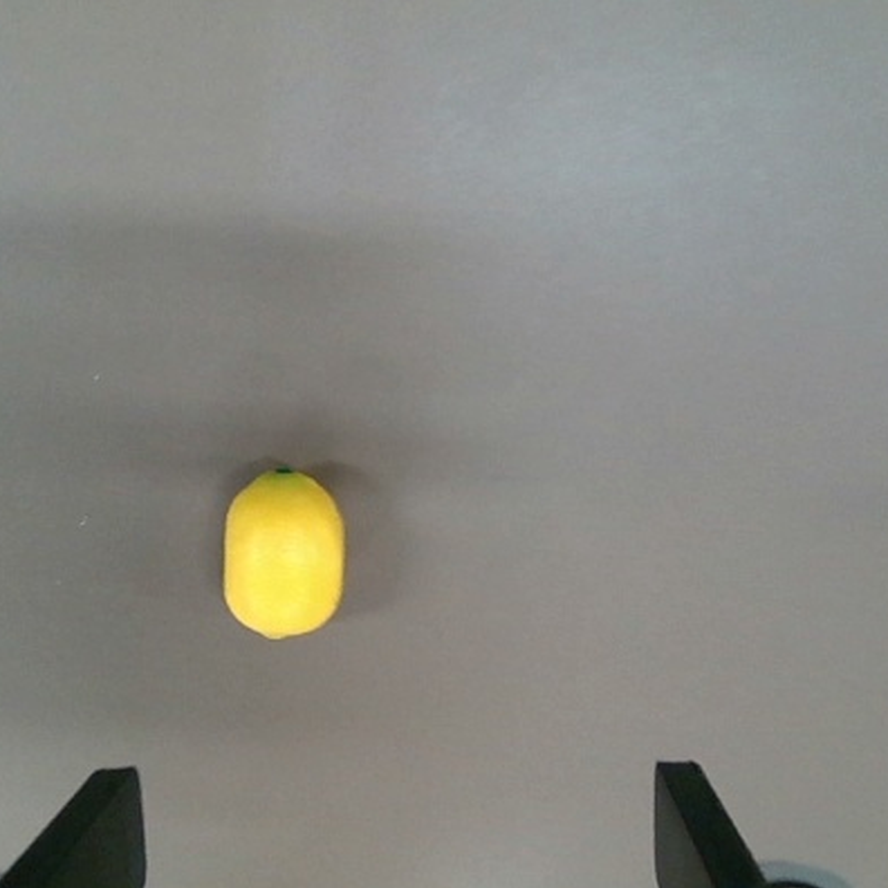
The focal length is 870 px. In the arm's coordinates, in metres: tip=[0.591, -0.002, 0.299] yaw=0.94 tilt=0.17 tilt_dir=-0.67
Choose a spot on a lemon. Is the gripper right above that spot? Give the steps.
Lemon: at (283, 521)
Going straight down, the gripper lands at: (433, 413)
Offset right in the picture ≈ -0.070 m
Offset up in the picture ≈ -0.039 m
Picture right, in the arm's axes = (cos(yaw), sin(yaw)) = (cos(0.94), sin(0.94)) = (0.590, 0.808)
Picture up, in the arm's axes = (-sin(yaw), cos(yaw)) = (-0.808, 0.590)
Move = offset right × picture right + offset up × picture up = -0.070 × (0.590, 0.808) + (-0.039) × (-0.808, 0.590) = (-0.010, -0.080) m
New position = tip + move = (0.591, -0.002) + (-0.010, -0.080) = (0.581, -0.082) m
Length of the move = √((-0.010)² + (-0.080)²) = 0.081 m
Lined up (within 0.02 m)? 0.081 ≥ 0.02, so no
